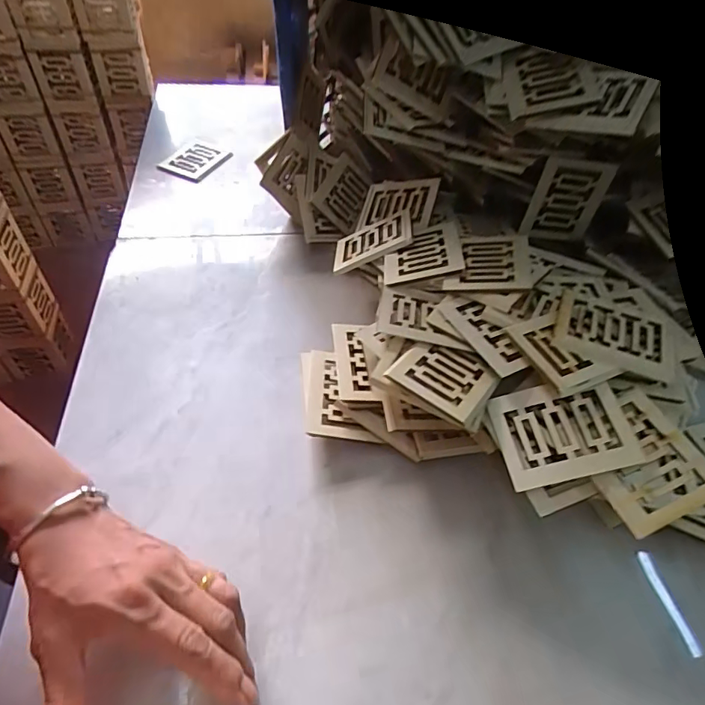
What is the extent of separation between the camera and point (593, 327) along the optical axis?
1.144 feet

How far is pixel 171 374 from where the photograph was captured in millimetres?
432

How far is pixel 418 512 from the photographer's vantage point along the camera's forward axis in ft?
1.17

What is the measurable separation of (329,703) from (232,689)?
6.8 centimetres

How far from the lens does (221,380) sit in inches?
16.90

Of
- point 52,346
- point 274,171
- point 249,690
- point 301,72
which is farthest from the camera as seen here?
point 52,346

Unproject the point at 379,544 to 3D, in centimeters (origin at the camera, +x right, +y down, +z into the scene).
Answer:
(1.9, 13.7, 34.4)

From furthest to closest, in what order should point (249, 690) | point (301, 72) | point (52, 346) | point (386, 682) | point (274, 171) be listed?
point (52, 346) → point (274, 171) → point (301, 72) → point (386, 682) → point (249, 690)

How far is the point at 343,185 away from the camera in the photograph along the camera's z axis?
1.750 ft

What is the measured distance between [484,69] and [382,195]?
143 mm

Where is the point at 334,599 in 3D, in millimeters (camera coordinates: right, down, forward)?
(-12, 164, 320)

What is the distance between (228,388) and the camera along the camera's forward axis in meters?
0.42

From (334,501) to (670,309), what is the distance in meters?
0.33

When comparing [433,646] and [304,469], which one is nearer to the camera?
[433,646]

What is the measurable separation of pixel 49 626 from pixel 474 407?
26.9 cm

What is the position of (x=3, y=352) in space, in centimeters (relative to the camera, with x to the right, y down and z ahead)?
(-46.3, 0.0, 64.0)

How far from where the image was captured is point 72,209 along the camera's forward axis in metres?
0.84

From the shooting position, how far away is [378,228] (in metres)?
0.47

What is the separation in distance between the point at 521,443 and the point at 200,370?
27.8 centimetres

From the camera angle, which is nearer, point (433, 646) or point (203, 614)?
point (203, 614)

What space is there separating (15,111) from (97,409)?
2.003 ft

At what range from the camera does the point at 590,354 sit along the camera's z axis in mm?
333
